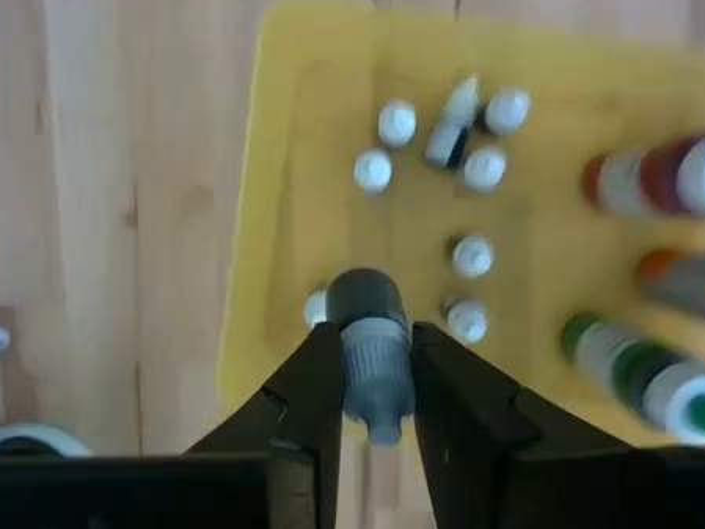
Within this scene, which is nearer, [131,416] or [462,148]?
[462,148]

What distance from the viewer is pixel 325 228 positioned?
28.3cm

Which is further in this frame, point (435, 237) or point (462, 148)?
point (435, 237)

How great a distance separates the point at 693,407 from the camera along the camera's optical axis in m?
0.190

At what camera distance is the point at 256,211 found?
0.282 meters

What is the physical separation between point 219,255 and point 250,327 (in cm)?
4.4

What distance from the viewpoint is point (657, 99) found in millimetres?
273

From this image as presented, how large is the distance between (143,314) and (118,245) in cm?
4.2

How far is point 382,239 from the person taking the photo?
0.283 meters

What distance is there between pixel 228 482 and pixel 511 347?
10.83 inches

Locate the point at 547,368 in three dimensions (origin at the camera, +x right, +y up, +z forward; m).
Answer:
(0.110, -0.058, 0.291)

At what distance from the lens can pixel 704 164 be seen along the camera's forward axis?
185 mm

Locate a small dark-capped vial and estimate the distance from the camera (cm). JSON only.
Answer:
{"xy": [371, 349], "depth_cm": 9.9}

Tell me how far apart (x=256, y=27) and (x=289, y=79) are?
0.032 meters

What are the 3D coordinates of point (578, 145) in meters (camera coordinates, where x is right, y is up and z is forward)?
(0.121, 0.064, 0.276)

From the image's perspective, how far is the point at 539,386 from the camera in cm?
29.2

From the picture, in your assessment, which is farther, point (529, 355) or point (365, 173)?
point (529, 355)

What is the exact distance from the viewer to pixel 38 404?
0.296m
